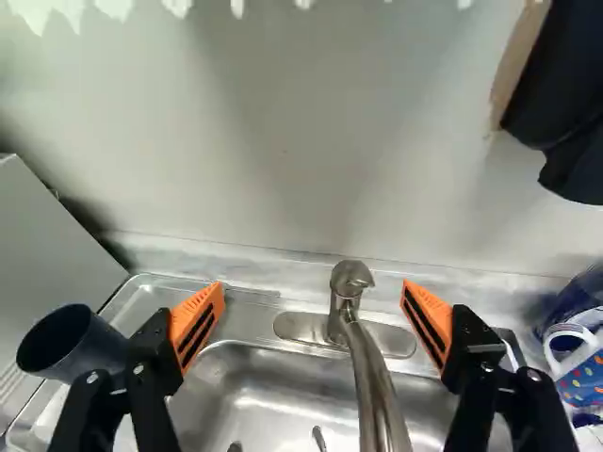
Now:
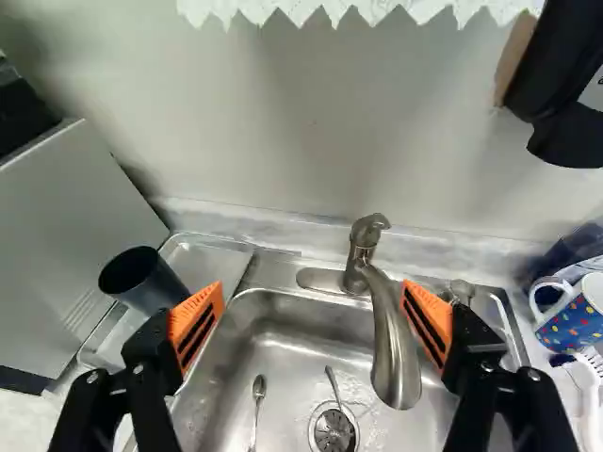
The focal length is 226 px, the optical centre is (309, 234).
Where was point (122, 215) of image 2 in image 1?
[63, 260]
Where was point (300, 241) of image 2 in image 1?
[278, 280]
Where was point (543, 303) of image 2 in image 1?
[559, 350]
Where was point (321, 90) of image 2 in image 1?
[288, 116]
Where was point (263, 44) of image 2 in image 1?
[215, 64]
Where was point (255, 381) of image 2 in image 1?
[230, 449]
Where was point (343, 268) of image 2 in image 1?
[327, 313]
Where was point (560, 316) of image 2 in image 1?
[581, 370]
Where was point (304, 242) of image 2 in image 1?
[283, 281]
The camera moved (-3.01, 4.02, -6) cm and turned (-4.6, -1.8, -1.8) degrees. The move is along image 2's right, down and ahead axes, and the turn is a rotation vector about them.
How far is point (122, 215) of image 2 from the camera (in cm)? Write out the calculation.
Match in image 1: (63, 260)
Lens distortion: too large to triangulate
Depth by eye ≈ 44.7 cm
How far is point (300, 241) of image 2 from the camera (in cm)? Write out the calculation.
Match in image 1: (278, 280)
Lens distortion: small
Corrected for the turn = (278, 280) rotated by (4.6, 1.8, 1.8) degrees = (284, 260)
Shift in y = 260 - 241 = 19 px
Pixels from centre = 260 - 234 = 26 px
Depth = (focal length × move down - pixels from centre × move ahead) / shift = (226 × 4.02 - 26 × (-6)) / 19 = (908.52 - (-156)) / 19 = 1064.52 / 19 = 56.0 cm
